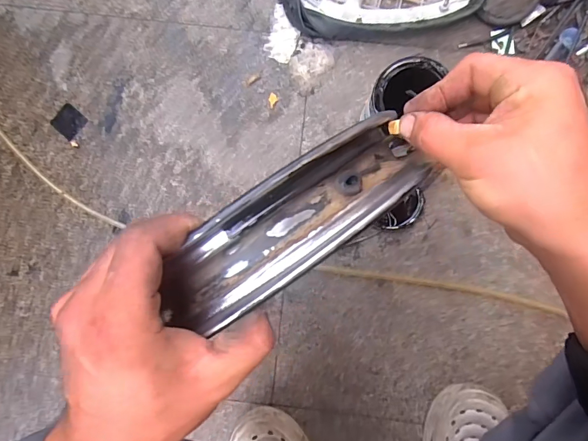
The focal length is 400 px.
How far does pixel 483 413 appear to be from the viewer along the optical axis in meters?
0.580

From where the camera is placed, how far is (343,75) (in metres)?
0.644

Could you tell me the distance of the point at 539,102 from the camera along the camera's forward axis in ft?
0.685

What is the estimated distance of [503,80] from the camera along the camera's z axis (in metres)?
0.224

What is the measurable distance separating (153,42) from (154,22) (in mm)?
34

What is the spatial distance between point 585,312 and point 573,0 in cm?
61.1

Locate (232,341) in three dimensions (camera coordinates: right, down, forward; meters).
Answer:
(-0.031, 0.061, 0.202)

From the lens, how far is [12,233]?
0.662 m

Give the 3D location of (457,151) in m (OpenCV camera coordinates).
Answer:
(0.092, -0.039, 0.226)

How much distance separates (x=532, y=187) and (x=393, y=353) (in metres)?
0.494

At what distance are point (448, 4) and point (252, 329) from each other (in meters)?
0.618

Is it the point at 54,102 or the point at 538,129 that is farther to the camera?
the point at 54,102

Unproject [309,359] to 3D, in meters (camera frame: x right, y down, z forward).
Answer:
(0.026, 0.224, 0.644)

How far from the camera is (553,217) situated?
0.674ft

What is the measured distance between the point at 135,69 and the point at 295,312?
0.477m

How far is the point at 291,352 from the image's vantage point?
651 mm

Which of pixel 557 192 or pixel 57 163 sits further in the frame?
pixel 57 163

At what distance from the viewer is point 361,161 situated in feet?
0.817

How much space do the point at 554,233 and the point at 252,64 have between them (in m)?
0.555

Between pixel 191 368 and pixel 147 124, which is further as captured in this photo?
pixel 147 124

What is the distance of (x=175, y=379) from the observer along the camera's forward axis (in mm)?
193
